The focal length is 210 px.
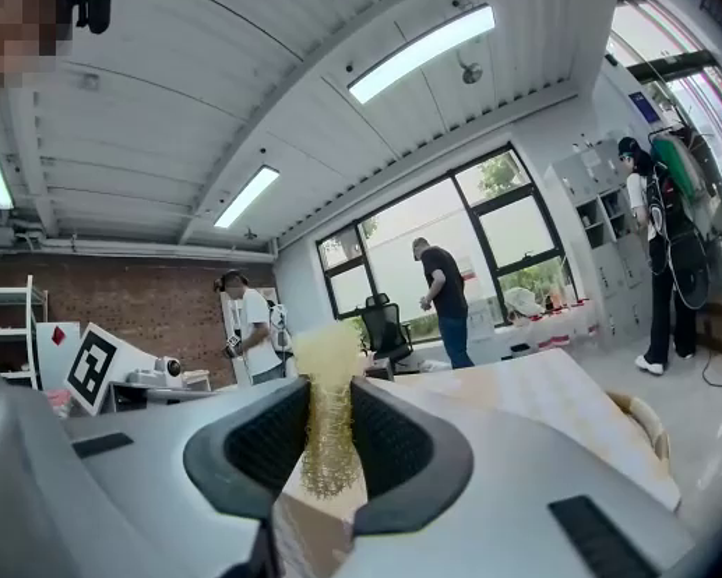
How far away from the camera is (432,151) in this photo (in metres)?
2.49

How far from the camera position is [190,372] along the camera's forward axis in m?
2.17

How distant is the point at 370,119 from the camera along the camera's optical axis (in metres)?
1.88

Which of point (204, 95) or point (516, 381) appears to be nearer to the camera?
point (516, 381)

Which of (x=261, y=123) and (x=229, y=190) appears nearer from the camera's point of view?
(x=261, y=123)

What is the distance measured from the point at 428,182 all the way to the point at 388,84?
194.4 cm

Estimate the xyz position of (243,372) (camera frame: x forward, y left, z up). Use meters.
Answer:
(2.862, 1.779, -1.325)

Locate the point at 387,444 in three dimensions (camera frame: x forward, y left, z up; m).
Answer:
(0.076, -0.012, -0.063)

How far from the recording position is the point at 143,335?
1950 millimetres

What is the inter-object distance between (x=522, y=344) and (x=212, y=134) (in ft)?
12.39

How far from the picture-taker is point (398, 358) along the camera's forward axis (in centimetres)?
253.1

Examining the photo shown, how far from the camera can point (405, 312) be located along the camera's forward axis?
3264 millimetres

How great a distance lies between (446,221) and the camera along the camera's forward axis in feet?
9.53

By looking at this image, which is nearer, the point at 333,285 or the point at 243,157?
the point at 243,157

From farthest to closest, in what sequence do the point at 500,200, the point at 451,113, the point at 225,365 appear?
1. the point at 225,365
2. the point at 500,200
3. the point at 451,113

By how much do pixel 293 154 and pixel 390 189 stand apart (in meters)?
1.49

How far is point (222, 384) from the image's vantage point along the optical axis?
2.76m

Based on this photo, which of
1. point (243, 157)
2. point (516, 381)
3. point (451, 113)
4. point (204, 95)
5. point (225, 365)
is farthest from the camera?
point (225, 365)

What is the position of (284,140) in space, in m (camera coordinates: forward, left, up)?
(1.799, 0.765, 1.557)

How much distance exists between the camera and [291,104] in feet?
4.64

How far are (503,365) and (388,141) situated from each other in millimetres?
2685

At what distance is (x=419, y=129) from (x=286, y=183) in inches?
73.17

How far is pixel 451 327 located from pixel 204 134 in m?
2.84
